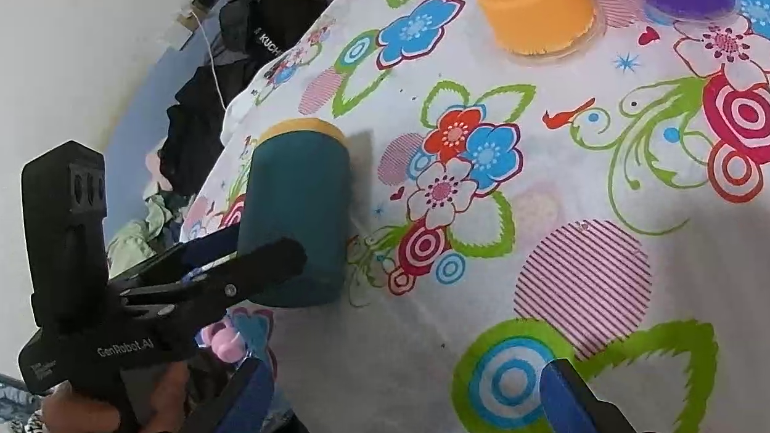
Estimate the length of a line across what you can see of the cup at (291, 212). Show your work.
True span ~ 6.3 cm
Edges: (244, 208), (350, 217)
Span in the image = sqrt((350 - 244)**2 + (217 - 208)**2) = 106 px
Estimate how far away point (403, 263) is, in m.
0.20
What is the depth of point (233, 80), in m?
0.90
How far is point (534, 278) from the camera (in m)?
0.16
